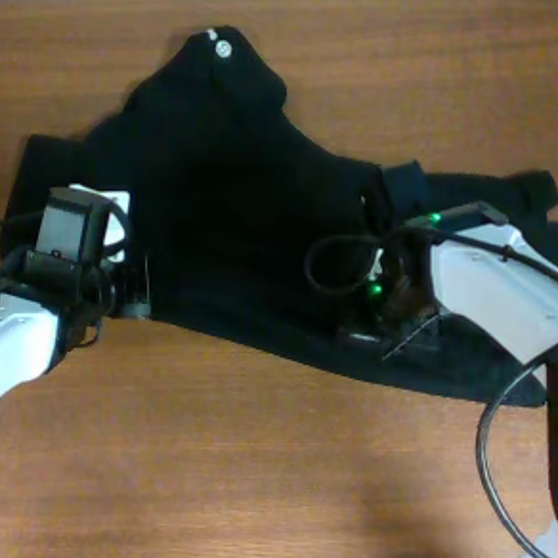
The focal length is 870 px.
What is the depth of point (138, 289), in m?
0.85
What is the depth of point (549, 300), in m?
0.54
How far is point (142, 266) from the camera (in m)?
0.84
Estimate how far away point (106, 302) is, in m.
0.81
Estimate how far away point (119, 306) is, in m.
0.85
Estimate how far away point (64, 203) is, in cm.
73.2
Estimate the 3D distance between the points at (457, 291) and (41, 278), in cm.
33.8
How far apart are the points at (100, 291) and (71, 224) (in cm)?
9.9
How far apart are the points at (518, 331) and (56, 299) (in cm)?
34.4
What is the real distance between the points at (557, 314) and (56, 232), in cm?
39.5
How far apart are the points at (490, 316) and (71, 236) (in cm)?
33.7
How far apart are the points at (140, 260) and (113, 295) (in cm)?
4.3
